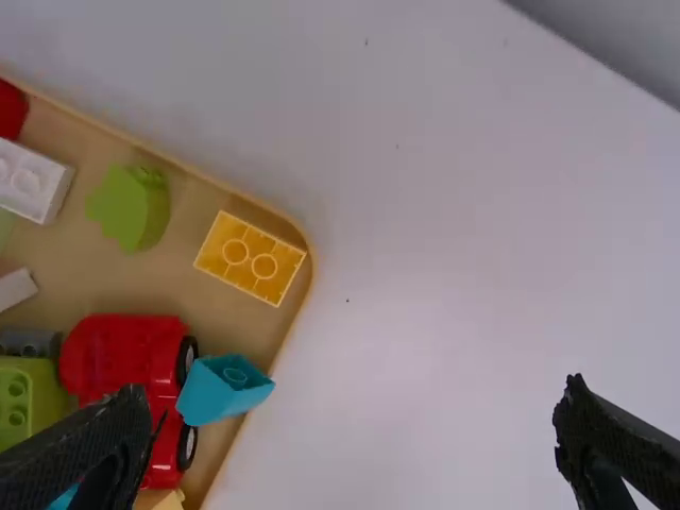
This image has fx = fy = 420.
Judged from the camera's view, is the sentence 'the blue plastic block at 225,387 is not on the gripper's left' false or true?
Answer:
False
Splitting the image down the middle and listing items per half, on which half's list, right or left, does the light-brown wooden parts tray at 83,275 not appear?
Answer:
Right
